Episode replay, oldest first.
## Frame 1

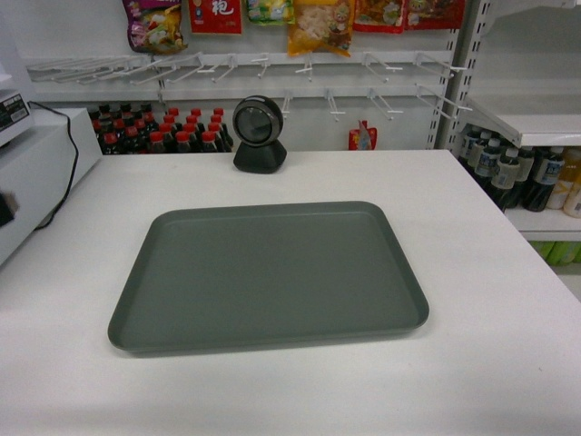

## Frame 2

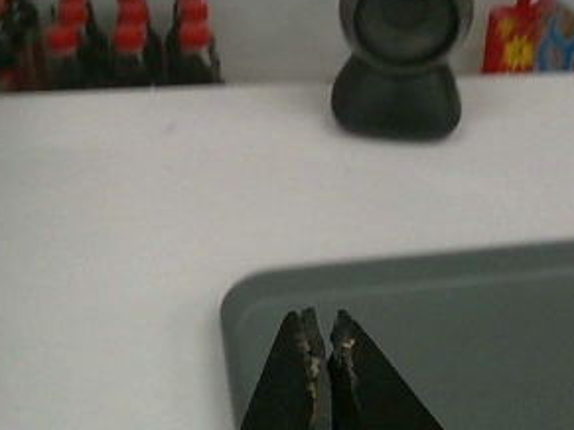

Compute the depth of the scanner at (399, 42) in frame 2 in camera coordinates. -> approximately 56.0 cm
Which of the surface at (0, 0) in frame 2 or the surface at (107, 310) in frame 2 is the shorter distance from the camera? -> the surface at (107, 310) in frame 2
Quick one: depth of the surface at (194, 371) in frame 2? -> approximately 41.0 cm
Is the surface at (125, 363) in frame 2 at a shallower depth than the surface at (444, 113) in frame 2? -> yes
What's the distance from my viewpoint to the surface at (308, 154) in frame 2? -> approximately 57.4 cm
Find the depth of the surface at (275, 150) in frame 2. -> approximately 57.8 cm
